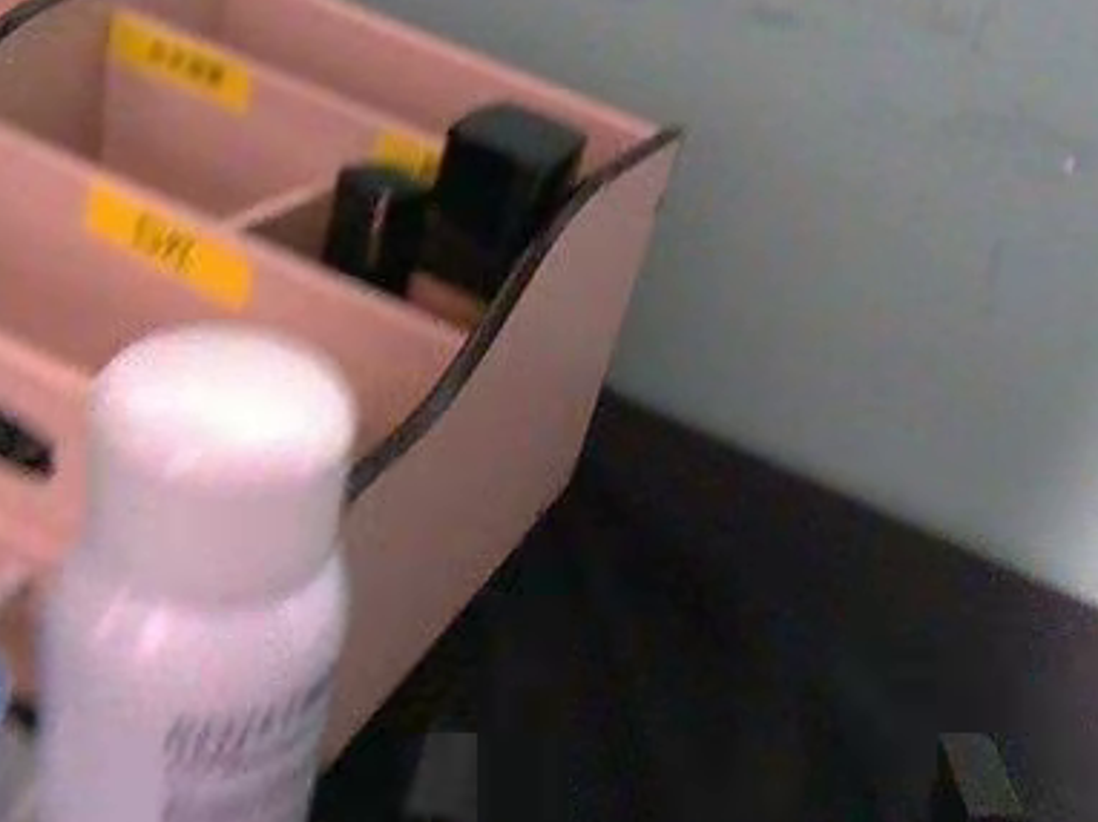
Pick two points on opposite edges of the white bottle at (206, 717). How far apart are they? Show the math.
Actual size: about 4.2 cm
Endpoints: (40, 685), (319, 740)
Apparent size = sqrt((319 - 40)^2 + (740 - 685)^2) = 284 px
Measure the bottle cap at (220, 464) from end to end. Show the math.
Actual size: about 4.0 cm
Endpoints: (217, 599), (225, 327)
Apparent size = sqrt((225 - 217)^2 + (599 - 327)^2) = 272 px
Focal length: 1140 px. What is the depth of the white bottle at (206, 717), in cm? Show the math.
Depth = focal length * actual size / apparent size = 1140 * 4.2 / 284 = 16.9 cm
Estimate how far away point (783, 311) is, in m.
0.47
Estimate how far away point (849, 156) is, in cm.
43.2
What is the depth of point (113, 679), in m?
0.16
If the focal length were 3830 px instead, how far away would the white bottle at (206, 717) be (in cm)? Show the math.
Depth = focal length * actual size / apparent size = 3830 * 4.2 / 284 = 56.6 cm
